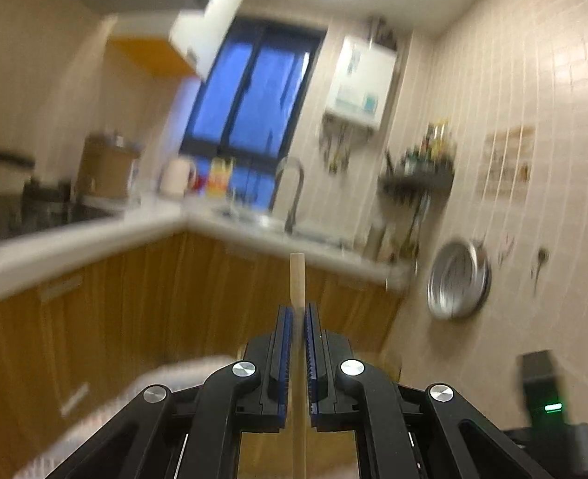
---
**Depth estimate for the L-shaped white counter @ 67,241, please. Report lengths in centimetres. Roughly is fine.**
About 46 cm from the camera.

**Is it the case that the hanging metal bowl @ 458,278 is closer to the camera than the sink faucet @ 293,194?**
Yes.

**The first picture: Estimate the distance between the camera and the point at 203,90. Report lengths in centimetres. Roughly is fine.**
Close to 170 cm.

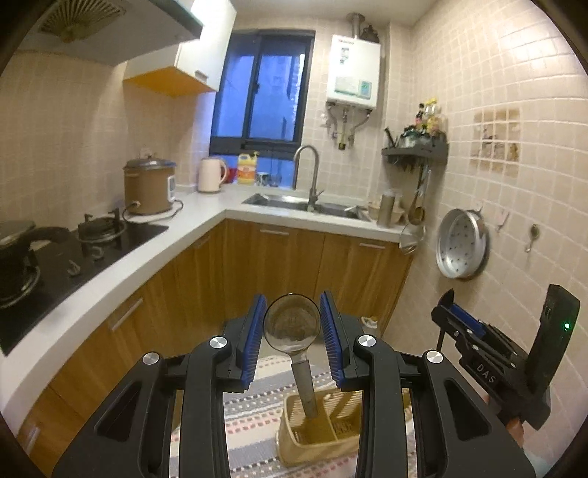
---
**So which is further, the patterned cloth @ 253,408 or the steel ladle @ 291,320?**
I'd go with the patterned cloth.

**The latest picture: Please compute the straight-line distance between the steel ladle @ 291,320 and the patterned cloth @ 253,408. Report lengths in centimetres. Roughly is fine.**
Just about 32 cm.

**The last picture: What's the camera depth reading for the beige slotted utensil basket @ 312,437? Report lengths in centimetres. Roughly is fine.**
I'd estimate 23 cm.

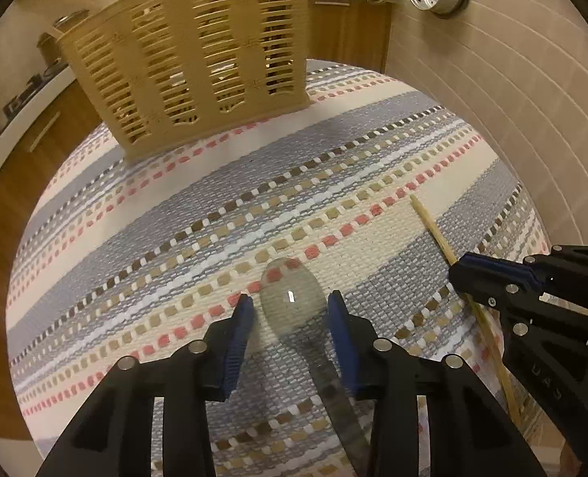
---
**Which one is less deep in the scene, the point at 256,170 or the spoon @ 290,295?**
The closer one is the spoon @ 290,295.

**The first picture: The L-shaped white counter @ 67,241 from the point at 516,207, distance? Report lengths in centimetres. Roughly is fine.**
113 cm

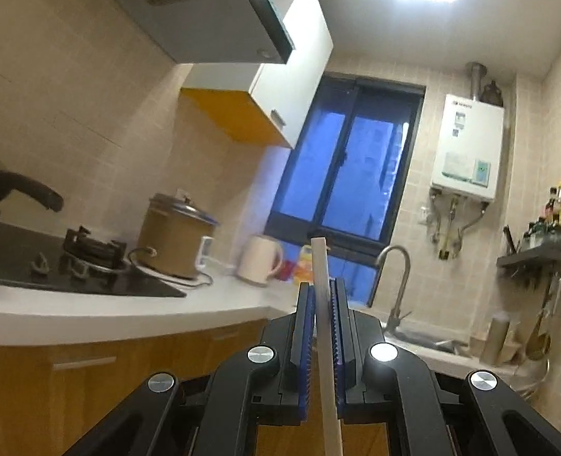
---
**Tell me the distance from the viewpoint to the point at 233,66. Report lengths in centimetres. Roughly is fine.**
Estimated at 113 cm.

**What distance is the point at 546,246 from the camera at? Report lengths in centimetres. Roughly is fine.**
About 74 cm.

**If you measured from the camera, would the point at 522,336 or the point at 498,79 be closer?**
Pretty sure it's the point at 522,336.

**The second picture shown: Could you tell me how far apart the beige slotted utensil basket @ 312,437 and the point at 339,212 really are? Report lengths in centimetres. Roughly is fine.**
About 120 cm apart.

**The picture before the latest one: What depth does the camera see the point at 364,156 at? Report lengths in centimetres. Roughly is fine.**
About 18 cm.

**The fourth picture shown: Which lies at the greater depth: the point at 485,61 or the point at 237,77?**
the point at 485,61

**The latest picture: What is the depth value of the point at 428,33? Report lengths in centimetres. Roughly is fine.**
Its depth is about 138 cm.

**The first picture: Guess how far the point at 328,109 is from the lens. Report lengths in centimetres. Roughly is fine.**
Its depth is about 151 cm.

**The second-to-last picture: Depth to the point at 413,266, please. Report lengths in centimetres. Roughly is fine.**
It's about 14 cm away.

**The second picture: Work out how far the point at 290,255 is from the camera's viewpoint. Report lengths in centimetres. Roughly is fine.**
Somewhere near 116 cm.

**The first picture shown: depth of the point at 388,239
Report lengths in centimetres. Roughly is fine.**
It's 139 cm away.

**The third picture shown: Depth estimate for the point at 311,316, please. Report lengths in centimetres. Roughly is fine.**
Looks like 13 cm.

